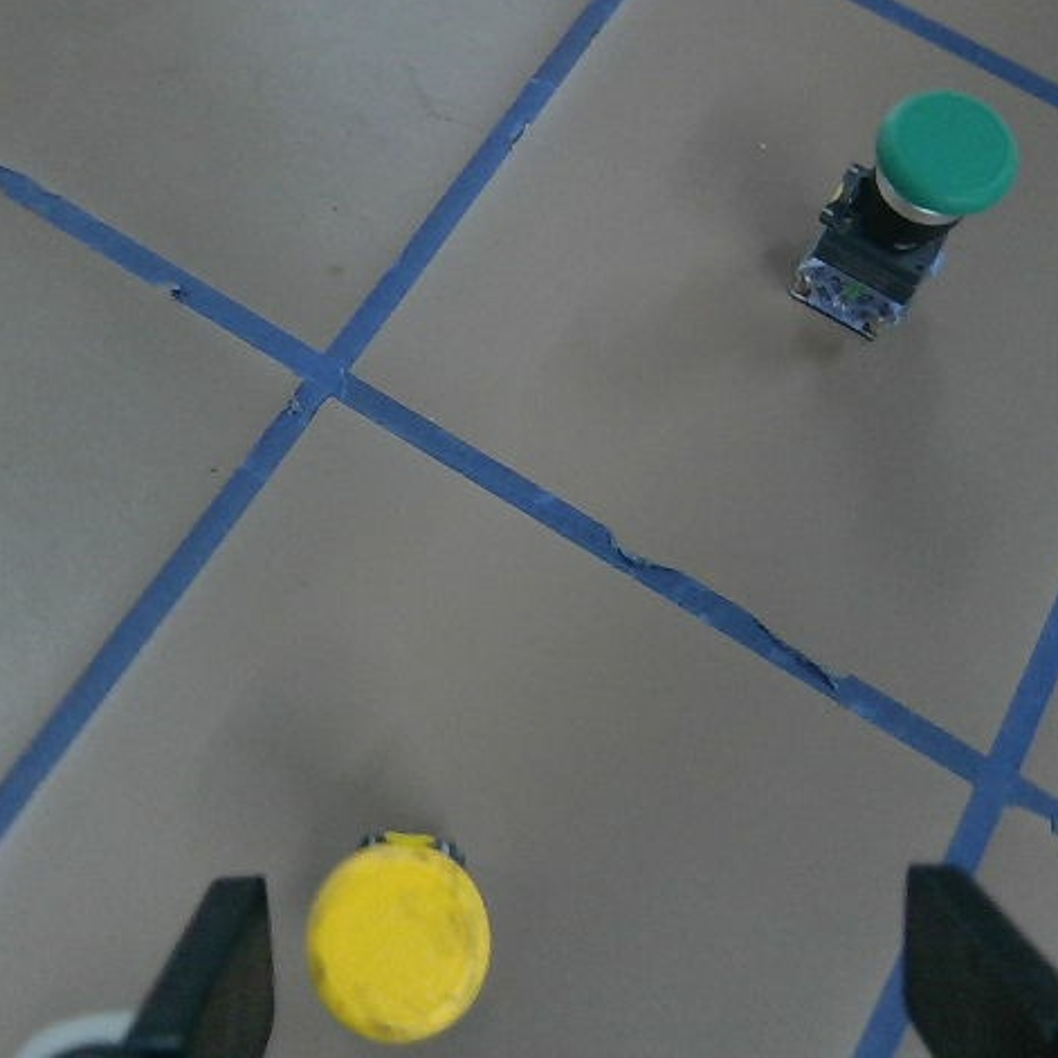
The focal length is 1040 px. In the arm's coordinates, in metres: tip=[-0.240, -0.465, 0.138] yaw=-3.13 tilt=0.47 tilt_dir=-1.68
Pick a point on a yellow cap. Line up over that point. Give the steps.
Yellow cap: pixel (396, 917)
Where the gripper would land: (522, 901)
Offset right in the image: about -0.032 m
Offset up in the image: about -0.003 m
Image right, in the arm's axes = (cos(yaw), sin(yaw)) = (cos(-3.13), sin(-3.13)) = (-1.000, -0.012)
Image up, in the arm's axes = (-sin(yaw), cos(yaw)) = (0.012, -1.000)
Move = offset right * image right + offset up * image up = -0.032 * (-1.000, -0.012) + (-0.003) * (0.012, -1.000) = (0.032, 0.003) m
New position = tip + move = (-0.240, -0.465) + (0.032, 0.003) = (-0.208, -0.462) m
Distance to move = sqrt(0.032^2 + 0.003^2) = 0.032 m
Lined up to begin with (within 0.02 m)? 0.032 >= 0.02, so no
